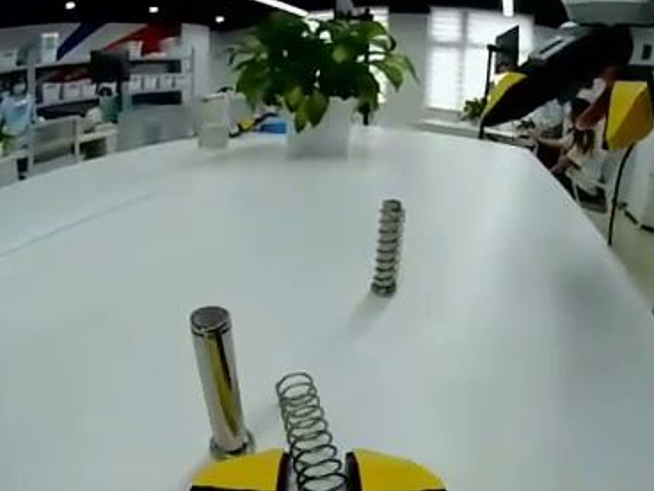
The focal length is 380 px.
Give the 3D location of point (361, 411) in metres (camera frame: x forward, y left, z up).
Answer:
(0.141, -0.014, -0.067)

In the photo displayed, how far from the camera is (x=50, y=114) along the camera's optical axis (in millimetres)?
3853

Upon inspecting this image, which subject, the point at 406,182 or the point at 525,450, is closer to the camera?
the point at 525,450

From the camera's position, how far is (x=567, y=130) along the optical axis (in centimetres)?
255.2

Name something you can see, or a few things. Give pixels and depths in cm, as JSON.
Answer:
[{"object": "upright bare pin", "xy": [217, 381], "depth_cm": 10.1}, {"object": "loose spring", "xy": [308, 438], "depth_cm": 12.5}]

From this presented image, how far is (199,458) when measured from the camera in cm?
11.4

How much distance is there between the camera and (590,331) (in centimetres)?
19.3

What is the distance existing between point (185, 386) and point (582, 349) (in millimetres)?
212

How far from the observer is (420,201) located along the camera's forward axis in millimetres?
453

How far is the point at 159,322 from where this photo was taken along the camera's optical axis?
7.63 inches

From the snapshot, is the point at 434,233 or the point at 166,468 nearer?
the point at 166,468

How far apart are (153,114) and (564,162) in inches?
138.68

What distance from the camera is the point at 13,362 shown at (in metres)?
0.145

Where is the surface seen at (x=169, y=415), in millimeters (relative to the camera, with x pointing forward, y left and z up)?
(131, 64, -67)

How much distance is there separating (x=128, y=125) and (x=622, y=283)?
341.3 centimetres

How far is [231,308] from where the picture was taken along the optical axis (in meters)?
0.211

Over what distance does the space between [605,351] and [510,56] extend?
10.189 ft

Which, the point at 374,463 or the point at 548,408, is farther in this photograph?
the point at 548,408
